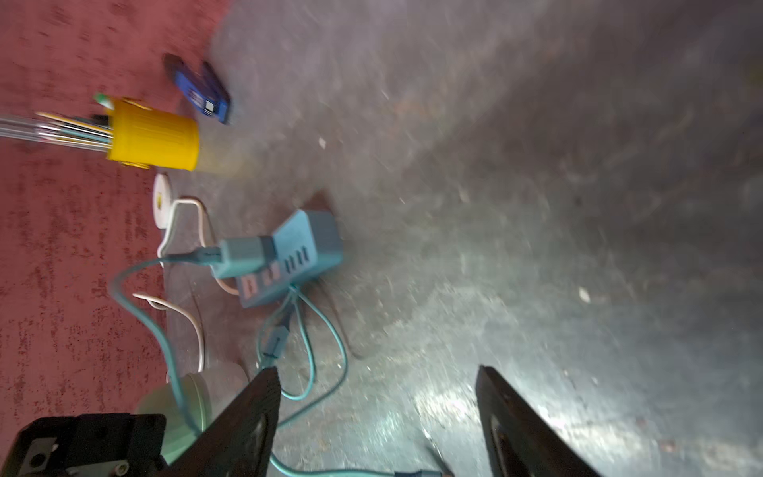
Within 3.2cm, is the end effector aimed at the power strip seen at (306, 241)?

no

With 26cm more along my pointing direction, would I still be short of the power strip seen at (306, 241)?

no

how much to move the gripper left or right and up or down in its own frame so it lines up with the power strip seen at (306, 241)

left by 6.3cm, down by 2.1cm

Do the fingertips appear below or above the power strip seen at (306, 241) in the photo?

below

